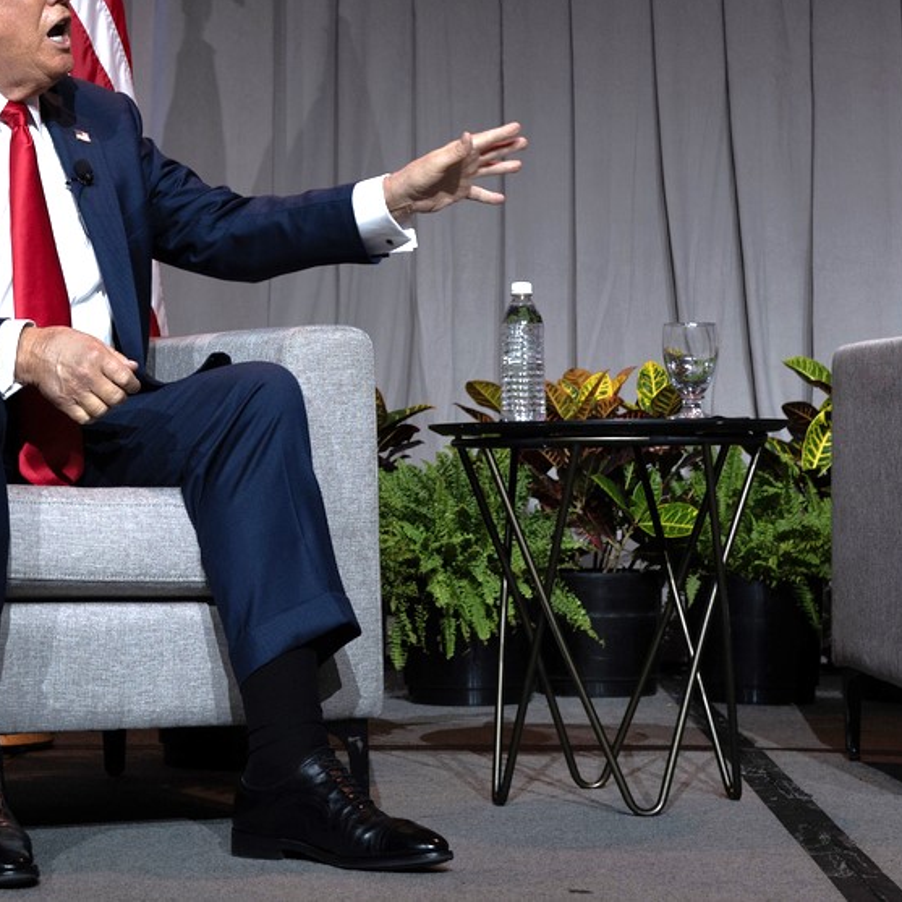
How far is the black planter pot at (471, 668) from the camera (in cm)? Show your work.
Endpoints: (402, 678), (525, 666)
Physical size ≈ 26.1 cm
Size in the image = √((525 − 402)² + (678 − 666)²) = 124 px
Focal length ≈ 1750 px
Depth = focal length × physical size / size in the image = 1750 × 26.1 / 124 = 368.3 cm
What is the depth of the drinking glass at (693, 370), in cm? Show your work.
Endpoints: (689, 321), (689, 418)
Physical size ≈ 14.3 cm
Size in the image = 418 − 321 = 97 px
Depth = focal length × physical size / size in the image = 1750 × 14.3 / 97 = 258.0 cm
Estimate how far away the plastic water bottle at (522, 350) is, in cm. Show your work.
Endpoints: (519, 280), (523, 421)
Physical size ≈ 21.1 cm
Size in the image = √((523 − 519)² + (421 − 280)²) = 141 px
Depth = focal length × physical size / size in the image = 1750 × 21.1 / 141 = 261.9 cm
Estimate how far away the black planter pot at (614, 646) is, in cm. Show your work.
Endpoints: (614, 570), (614, 697)
Physical size ≈ 27.2 cm
Size in the image = 697 − 570 = 127 px
Depth = focal length × physical size / size in the image = 1750 × 27.2 / 127 = 374.8 cm
